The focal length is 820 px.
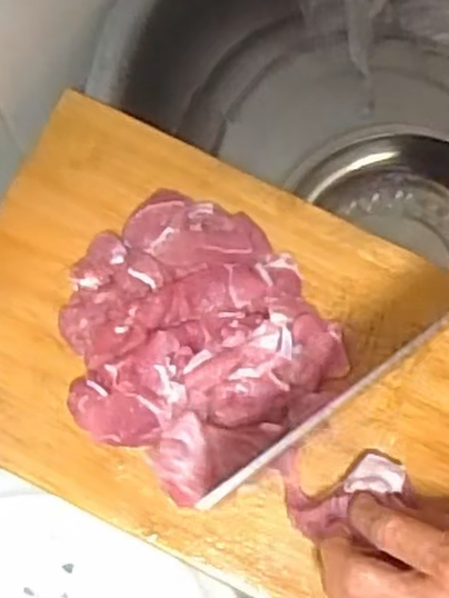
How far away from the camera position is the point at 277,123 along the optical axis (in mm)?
657

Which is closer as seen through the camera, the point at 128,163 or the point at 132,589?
the point at 128,163

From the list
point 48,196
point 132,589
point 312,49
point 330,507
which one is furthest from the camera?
point 312,49

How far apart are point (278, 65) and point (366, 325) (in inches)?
10.61

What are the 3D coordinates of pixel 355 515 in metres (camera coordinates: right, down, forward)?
(0.069, 0.114, 0.428)

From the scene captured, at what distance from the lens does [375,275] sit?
1.641 feet

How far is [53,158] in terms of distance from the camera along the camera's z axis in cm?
50.6

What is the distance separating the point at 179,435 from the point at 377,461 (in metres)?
0.114

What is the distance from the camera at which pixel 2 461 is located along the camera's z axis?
1.528 feet

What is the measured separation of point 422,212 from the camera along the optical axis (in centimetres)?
63.7

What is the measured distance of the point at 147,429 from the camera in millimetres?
448

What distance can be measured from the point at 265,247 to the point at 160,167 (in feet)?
0.268

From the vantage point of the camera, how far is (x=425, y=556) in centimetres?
39.3

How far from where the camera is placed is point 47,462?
46.8 centimetres

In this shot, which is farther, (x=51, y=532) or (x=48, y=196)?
(x=51, y=532)

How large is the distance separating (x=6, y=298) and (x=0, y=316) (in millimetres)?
11

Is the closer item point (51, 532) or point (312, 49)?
point (51, 532)

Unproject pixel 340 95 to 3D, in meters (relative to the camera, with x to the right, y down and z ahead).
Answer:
(0.091, -0.160, 0.658)

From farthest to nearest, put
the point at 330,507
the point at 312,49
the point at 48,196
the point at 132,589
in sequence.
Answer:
the point at 312,49
the point at 132,589
the point at 48,196
the point at 330,507

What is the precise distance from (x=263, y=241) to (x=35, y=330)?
14.7cm

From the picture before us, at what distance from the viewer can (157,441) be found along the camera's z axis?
1.485 ft

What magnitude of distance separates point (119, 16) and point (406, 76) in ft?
0.825

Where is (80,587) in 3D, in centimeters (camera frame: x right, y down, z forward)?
(-10.1, 20.4, 56.2)
